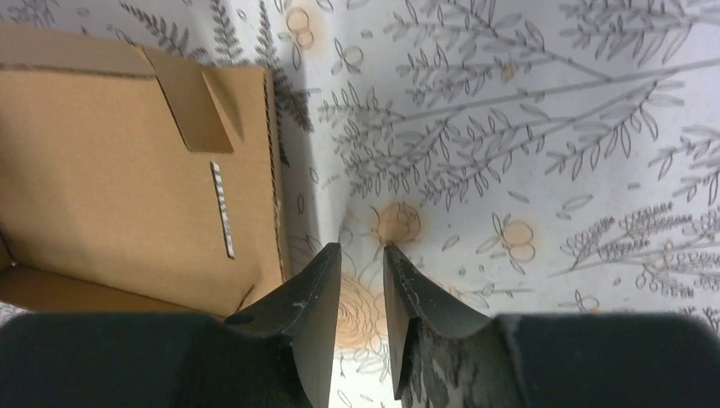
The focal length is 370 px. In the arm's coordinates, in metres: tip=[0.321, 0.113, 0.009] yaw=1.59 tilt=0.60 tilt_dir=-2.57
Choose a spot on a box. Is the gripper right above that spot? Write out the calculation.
Box: at (141, 187)
Spot straight below the gripper: (366, 246)
Error right in the image ~ -0.121 m
Error up in the image ~ 0.015 m
Image right, in the arm's axes = (cos(yaw), sin(yaw)) = (cos(1.59), sin(1.59)) = (-0.019, 1.000)
Image up, in the arm's axes = (-sin(yaw), cos(yaw)) = (-1.000, -0.019)
Move = error right * image right + error up * image up = -0.121 * (-0.019, 1.000) + 0.015 * (-1.000, -0.019) = (-0.013, -0.121) m
New position = tip + move = (0.321, 0.113) + (-0.013, -0.121) = (0.308, -0.008) m
Length of the move = sqrt((-0.013)**2 + (-0.121)**2) = 0.122 m
Lined up (within 0.02 m)? 0.122 >= 0.02, so no
